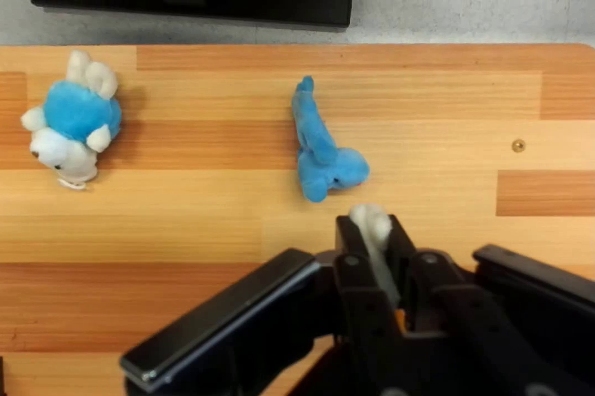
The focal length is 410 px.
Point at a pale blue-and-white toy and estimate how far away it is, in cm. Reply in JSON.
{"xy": [76, 117], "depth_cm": 23.5}
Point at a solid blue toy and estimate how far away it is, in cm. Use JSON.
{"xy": [320, 147], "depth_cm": 22.0}
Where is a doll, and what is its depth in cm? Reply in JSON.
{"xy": [375, 226], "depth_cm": 15.6}
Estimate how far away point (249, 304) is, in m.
0.103
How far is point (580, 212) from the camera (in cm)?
27.2
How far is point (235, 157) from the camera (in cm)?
27.2
